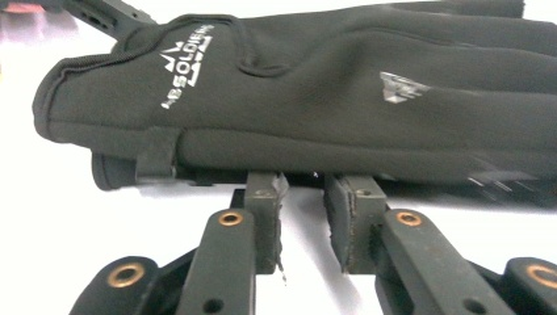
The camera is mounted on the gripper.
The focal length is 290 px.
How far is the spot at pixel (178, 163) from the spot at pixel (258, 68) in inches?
Roughly 1.7 inches.
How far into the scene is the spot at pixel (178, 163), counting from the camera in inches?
Roughly 3.5 inches.
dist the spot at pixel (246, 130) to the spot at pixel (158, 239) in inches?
Roughly 2.8 inches.
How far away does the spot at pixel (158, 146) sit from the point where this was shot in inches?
Roughly 3.5 inches.
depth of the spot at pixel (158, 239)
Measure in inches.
Roughly 4.9 inches.
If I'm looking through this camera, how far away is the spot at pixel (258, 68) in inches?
Roughly 4.0 inches.
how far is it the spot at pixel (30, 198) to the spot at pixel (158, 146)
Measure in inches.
Roughly 4.0 inches.
